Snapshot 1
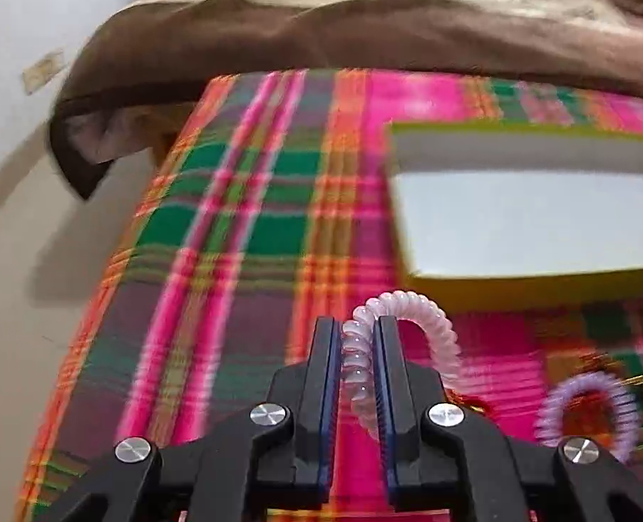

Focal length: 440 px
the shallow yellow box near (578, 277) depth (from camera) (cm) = 20
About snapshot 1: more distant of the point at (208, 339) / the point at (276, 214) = point at (276, 214)
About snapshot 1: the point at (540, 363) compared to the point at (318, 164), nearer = point at (540, 363)
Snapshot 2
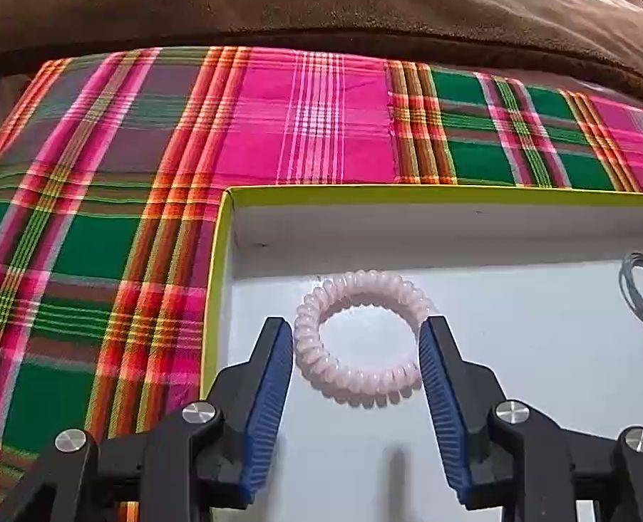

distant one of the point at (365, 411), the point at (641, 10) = point at (641, 10)
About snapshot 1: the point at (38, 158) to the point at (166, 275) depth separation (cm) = 109
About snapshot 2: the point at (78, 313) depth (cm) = 16
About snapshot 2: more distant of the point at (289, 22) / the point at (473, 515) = point at (289, 22)
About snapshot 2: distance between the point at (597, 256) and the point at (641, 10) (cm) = 93
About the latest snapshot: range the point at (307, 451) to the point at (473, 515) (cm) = 6
